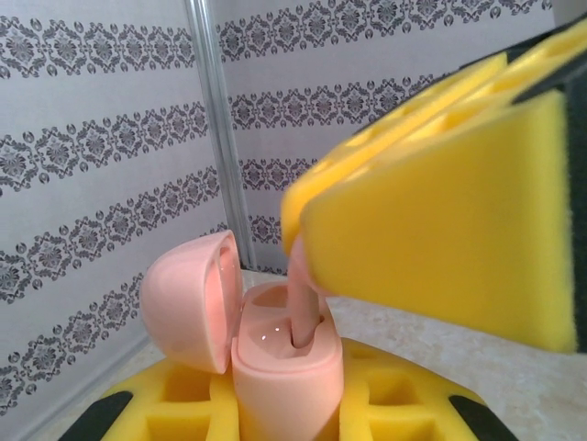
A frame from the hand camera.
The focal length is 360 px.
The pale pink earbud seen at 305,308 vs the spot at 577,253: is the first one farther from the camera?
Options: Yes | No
Yes
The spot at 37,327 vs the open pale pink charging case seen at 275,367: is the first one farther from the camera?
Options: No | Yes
Yes
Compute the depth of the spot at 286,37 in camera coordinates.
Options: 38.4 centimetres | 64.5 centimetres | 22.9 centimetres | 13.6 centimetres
64.5 centimetres
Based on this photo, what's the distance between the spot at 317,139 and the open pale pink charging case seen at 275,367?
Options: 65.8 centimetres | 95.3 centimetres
65.8 centimetres
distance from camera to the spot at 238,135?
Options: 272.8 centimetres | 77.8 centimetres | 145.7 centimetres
77.8 centimetres
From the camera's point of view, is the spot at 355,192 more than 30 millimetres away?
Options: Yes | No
Yes
